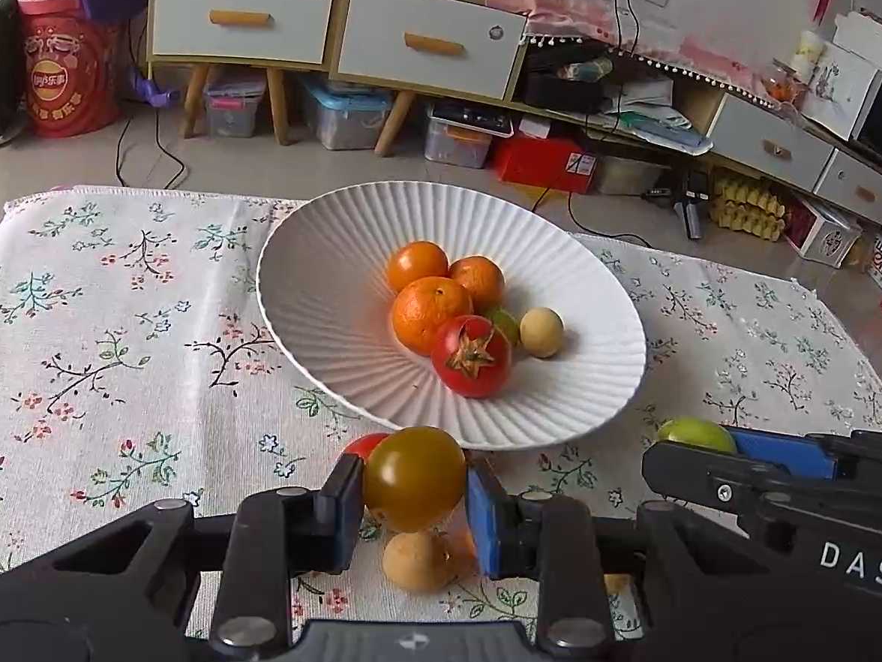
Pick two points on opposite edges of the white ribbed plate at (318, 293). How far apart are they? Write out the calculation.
Physical size ≈ 20.6 cm
Opposite edges: (256, 266), (645, 363)
Apparent size = sqrt((645 - 256)^2 + (363 - 266)^2) = 401 px
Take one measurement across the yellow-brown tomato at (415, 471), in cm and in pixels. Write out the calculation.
Physical size ≈ 2.9 cm
Opposite edges: (415, 427), (415, 532)
Apparent size = 532 - 427 = 105 px
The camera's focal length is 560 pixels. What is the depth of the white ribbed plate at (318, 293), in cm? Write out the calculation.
Distance from the camera = focal length * physical size / apparent size = 560 * 20.6 / 401 = 28.8 cm
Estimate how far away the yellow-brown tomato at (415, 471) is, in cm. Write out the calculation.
Distance from the camera = focal length * physical size / apparent size = 560 * 2.9 / 105 = 15.5 cm
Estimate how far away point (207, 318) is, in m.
0.290
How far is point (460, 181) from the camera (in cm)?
121.4
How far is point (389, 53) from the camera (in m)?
1.026
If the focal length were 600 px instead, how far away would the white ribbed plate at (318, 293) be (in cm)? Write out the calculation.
Distance from the camera = focal length * physical size / apparent size = 600 * 20.6 / 401 = 30.8 cm
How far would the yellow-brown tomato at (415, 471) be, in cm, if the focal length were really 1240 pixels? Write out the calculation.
Distance from the camera = focal length * physical size / apparent size = 1240 * 2.9 / 105 = 34.2 cm
